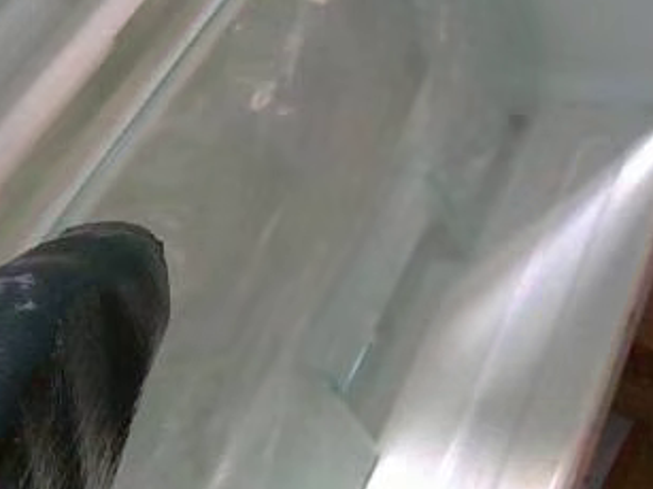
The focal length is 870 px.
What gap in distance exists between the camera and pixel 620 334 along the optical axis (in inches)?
15.27

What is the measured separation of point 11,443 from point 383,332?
337 millimetres

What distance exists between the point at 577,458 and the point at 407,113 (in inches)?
6.46

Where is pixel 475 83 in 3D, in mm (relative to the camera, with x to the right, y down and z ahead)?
(73, -79, 421)

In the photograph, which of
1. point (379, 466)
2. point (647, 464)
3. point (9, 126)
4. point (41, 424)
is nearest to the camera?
point (41, 424)

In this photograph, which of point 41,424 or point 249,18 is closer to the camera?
point 41,424

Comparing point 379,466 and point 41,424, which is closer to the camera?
point 41,424

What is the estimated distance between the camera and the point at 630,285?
39.8 centimetres

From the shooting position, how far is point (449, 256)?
1.406ft

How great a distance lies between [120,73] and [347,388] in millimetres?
190

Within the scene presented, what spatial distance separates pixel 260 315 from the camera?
32.9 cm

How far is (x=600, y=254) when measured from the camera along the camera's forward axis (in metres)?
0.413

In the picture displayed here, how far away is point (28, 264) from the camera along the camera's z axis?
78 millimetres

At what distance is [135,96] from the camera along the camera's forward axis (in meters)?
0.245

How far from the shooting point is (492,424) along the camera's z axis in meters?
0.382

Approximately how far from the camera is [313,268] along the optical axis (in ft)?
1.144

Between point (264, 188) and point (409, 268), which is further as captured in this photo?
point (409, 268)

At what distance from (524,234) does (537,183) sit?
0.032m

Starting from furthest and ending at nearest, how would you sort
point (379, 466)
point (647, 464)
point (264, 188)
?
point (647, 464), point (379, 466), point (264, 188)

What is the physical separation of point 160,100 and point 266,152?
0.208 feet

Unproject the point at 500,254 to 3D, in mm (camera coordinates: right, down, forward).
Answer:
(88, 5, 431)

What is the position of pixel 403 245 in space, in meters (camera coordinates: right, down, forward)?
(0.036, 0.000, 0.399)

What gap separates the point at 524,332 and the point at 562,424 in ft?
0.158
